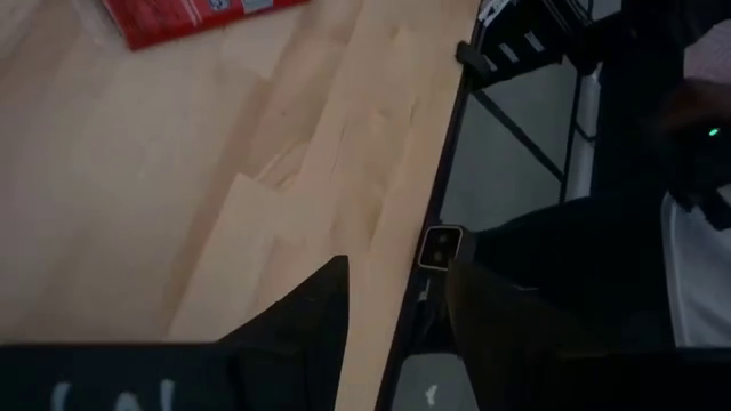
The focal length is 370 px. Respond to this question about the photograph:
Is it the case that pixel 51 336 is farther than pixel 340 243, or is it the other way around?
pixel 340 243

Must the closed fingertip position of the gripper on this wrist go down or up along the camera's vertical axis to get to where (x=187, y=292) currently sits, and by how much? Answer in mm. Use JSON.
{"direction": "down", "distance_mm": 37}

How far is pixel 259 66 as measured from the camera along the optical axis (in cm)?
29.1

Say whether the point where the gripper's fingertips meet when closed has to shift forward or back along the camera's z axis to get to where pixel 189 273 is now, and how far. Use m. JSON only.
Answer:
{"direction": "forward", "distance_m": 0.140}

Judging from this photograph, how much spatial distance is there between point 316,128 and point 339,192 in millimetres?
59

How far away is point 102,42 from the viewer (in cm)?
22.7

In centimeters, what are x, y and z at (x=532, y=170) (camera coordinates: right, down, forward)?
(99.0, -23.2, 222.0)

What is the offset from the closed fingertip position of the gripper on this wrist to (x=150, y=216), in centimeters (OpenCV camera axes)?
(-15.1, -1.4, 12.8)

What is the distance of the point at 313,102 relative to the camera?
0.32 m

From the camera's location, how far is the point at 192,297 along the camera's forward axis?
25.0cm

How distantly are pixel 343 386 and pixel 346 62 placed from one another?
29.2 centimetres

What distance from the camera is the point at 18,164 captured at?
0.657ft

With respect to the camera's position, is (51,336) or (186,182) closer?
(51,336)

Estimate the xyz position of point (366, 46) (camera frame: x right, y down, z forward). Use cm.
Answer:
(-0.2, -15.9, 36.0)

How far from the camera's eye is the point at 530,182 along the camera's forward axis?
7.194 feet

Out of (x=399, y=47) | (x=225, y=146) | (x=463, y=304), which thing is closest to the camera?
(x=463, y=304)

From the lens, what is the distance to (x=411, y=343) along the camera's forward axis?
1.195ft

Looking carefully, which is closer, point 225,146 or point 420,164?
point 225,146

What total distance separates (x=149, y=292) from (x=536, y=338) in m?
0.24

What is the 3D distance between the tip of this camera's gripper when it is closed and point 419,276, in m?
0.27

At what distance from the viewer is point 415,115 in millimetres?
397

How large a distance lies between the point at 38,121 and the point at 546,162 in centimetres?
250.3

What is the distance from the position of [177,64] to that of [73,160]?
0.09m

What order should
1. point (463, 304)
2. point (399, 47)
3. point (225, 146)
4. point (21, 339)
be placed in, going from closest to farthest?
point (463, 304) < point (21, 339) < point (225, 146) < point (399, 47)

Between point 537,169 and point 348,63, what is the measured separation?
217.5cm

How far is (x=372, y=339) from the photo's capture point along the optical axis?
1.126ft

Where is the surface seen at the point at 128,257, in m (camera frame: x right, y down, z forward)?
(-0.150, 0.030, 0.229)
